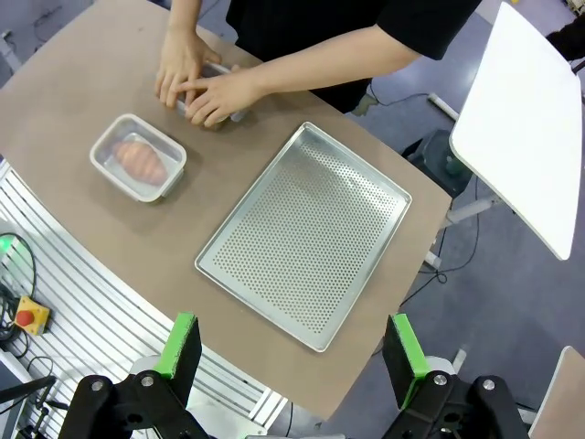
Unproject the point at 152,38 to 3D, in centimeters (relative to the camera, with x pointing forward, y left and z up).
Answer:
(72.4, 37.4, 49.7)

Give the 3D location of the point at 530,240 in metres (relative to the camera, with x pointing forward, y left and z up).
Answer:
(1.881, -1.642, -0.095)

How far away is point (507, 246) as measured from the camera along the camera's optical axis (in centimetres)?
182.3

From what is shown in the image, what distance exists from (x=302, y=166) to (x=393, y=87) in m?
1.59

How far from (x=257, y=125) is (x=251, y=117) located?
0.03 meters

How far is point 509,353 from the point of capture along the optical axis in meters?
1.67

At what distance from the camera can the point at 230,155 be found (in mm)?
688

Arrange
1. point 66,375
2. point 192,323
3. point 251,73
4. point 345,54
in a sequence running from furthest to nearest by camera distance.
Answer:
1. point 66,375
2. point 251,73
3. point 345,54
4. point 192,323

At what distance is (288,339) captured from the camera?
62.1 cm

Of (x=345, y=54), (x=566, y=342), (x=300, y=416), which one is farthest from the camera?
(x=566, y=342)

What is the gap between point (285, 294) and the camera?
2.097ft

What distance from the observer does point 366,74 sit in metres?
0.55

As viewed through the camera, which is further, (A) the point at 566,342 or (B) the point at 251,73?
(A) the point at 566,342

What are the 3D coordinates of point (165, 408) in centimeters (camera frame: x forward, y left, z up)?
(8.0, 3.7, -5.2)

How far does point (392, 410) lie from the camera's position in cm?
149.5

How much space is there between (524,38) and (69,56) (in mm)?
1785

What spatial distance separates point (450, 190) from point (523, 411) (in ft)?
3.44

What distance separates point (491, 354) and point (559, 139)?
1316 mm

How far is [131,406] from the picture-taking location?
83 mm

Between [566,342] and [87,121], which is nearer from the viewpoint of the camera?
[87,121]

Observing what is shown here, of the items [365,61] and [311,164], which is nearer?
[365,61]

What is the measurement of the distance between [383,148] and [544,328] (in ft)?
6.70

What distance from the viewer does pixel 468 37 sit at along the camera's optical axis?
232.0 centimetres
